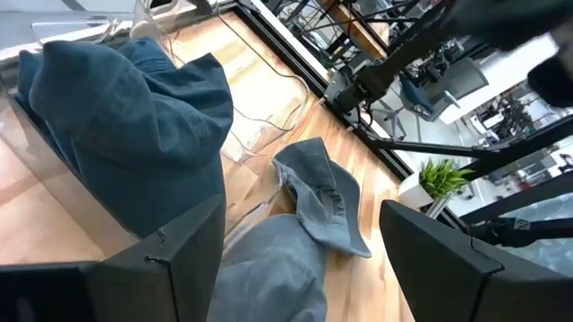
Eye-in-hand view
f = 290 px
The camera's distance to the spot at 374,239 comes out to 23.8 inches.
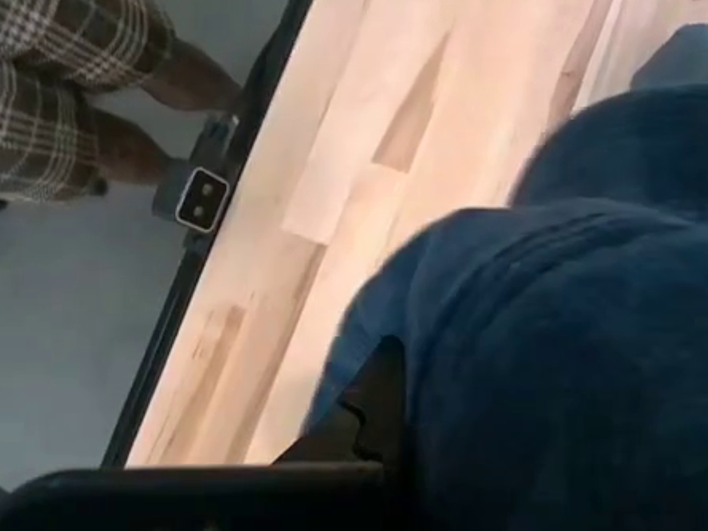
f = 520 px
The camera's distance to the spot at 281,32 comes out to 17.2 inches.
